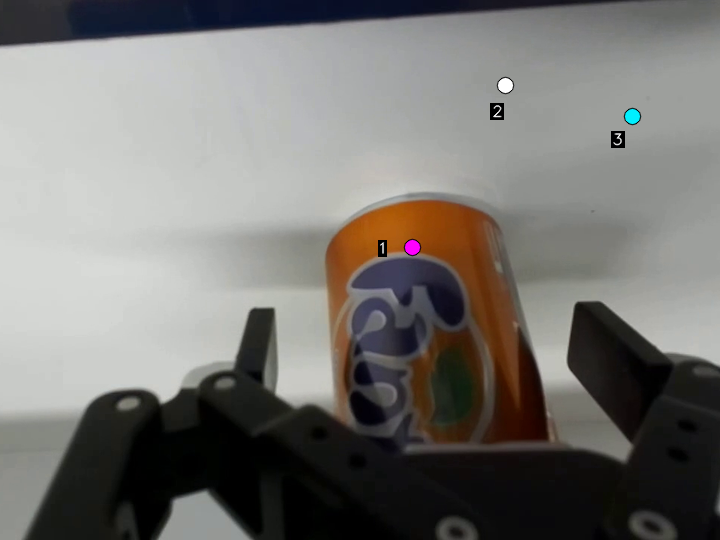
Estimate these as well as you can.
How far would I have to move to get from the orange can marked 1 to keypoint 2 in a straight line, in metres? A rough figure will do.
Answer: 0.05 metres
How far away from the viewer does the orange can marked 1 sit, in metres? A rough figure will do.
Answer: 0.15 metres
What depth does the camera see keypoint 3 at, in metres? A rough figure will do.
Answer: 0.14 metres
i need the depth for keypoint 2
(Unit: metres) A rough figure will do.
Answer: 0.13 metres
